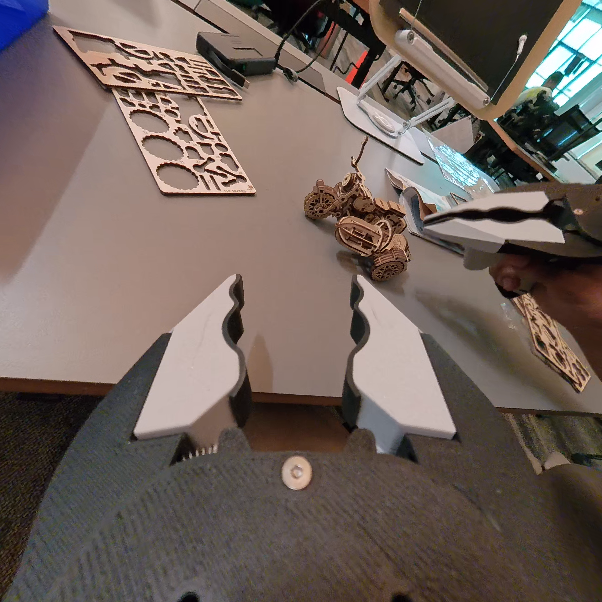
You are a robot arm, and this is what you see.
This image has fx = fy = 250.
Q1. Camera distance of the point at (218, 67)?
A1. 13.8 inches from the camera.

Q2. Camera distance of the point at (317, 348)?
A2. 8.1 inches from the camera.

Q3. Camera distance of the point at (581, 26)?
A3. 179.9 inches from the camera.

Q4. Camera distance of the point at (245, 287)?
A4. 8.0 inches from the camera.

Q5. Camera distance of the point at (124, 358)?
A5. 5.6 inches from the camera.

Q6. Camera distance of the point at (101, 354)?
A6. 5.5 inches from the camera.

